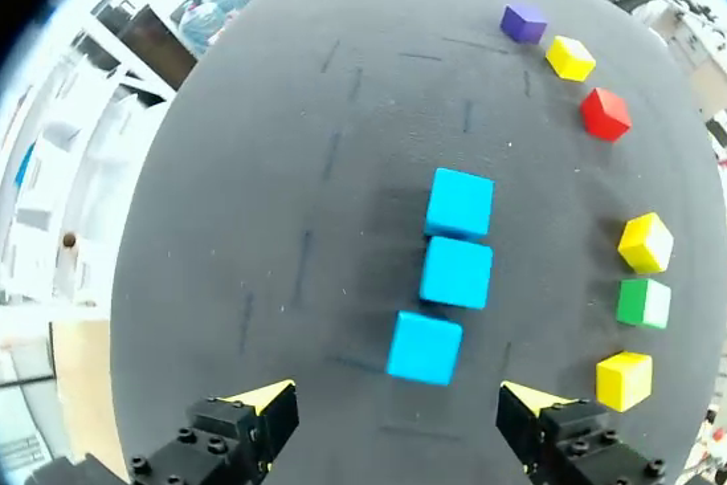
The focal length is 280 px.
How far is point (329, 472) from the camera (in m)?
0.15
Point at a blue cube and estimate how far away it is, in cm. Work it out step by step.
Position in the image: (427, 343)
Edge pixels: (393, 342), (456, 355)
Apparent span = √((456 - 393)² + (355 - 342)²) = 64 px
Physical span ≈ 3.1 cm
Distance from the camera = focal length × physical span / apparent span = 280 × 3.1 / 64 = 13.6 cm
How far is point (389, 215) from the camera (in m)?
0.16
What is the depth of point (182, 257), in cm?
16.5
